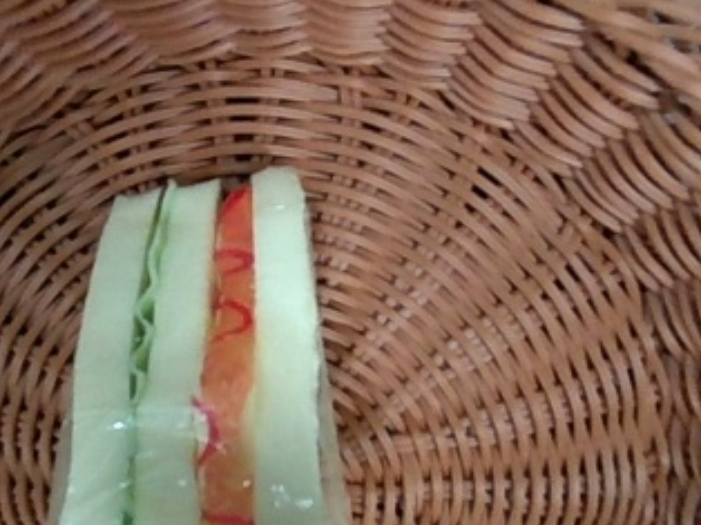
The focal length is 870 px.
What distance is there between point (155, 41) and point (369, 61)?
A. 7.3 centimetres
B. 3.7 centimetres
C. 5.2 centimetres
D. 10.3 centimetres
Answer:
C
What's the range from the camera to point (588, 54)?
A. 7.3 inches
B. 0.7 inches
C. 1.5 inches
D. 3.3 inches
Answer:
A
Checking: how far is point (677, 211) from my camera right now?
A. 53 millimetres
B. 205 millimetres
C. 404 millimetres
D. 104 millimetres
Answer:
B
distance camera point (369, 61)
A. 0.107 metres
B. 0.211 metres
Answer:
B
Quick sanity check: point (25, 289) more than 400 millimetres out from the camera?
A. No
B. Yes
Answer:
A
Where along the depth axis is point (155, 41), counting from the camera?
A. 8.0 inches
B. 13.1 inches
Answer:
A
